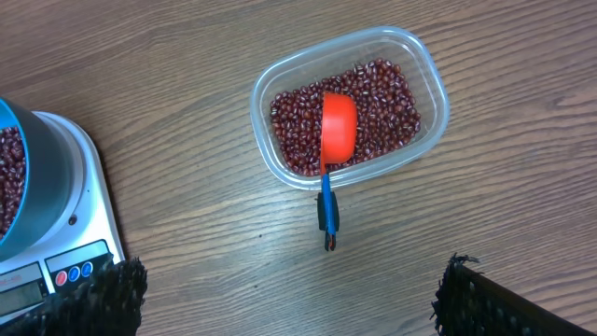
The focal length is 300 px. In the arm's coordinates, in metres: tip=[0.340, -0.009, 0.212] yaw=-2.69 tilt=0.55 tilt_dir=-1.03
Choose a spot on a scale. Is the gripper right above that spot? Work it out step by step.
Scale: pixel (57, 264)
Going straight down, the gripper lands at: (307, 225)
Gap right in the picture ≈ -0.254 m
Gap up in the picture ≈ -0.042 m
Picture right, in the arm's axes = (cos(yaw), sin(yaw)) = (cos(-2.69), sin(-2.69)) = (-0.900, -0.436)
Picture up, in the arm's axes = (-sin(yaw), cos(yaw)) = (0.436, -0.900)
Move = gap right * picture right + gap up * picture up = -0.254 * (-0.900, -0.436) + (-0.042) * (0.436, -0.900) = (0.210, 0.149) m
Goal = tip + move = (0.340, -0.009) + (0.210, 0.149) = (0.550, 0.140) m
Distance to move = sqrt(0.210^2 + 0.149^2) = 0.257 m
Lined up (within 0.02 m)? 0.257 >= 0.02, so no
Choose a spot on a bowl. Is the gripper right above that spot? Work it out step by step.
Bowl: pixel (322, 61)
Going straight down, the gripper lands at: (307, 225)
Gap right in the picture ≈ 0.013 m
Gap up in the picture ≈ 0.149 m
Picture right, in the arm's axes = (cos(yaw), sin(yaw)) = (cos(-2.69), sin(-2.69)) = (-0.900, -0.436)
Picture up, in the arm's axes = (-sin(yaw), cos(yaw)) = (0.436, -0.900)
Move = gap right * picture right + gap up * picture up = 0.013 * (-0.900, -0.436) + 0.149 * (0.436, -0.900) = (0.053, -0.140) m
Goal = tip + move = (0.340, -0.009) + (0.053, -0.140) = (0.393, -0.149) m
Distance to move = sqrt(0.053^2 + (-0.140)^2) = 0.150 m
Lined up (within 0.02 m)? 0.150 >= 0.02, so no
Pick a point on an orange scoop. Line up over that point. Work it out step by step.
Orange scoop: pixel (339, 118)
Going straight down, the gripper lands at: (307, 225)
Gap right in the picture ≈ 0.027 m
Gap up in the picture ≈ 0.092 m
Picture right, in the arm's axes = (cos(yaw), sin(yaw)) = (cos(-2.69), sin(-2.69)) = (-0.900, -0.436)
Picture up, in the arm's axes = (-sin(yaw), cos(yaw)) = (0.436, -0.900)
Move = gap right * picture right + gap up * picture up = 0.027 * (-0.900, -0.436) + 0.092 * (0.436, -0.900) = (0.016, -0.095) m
Goal = tip + move = (0.340, -0.009) + (0.016, -0.095) = (0.356, -0.104) m
Distance to move = sqrt(0.016^2 + (-0.095)^2) = 0.096 m
Lined up already (within 0.02 m)? 0.096 >= 0.02, so no
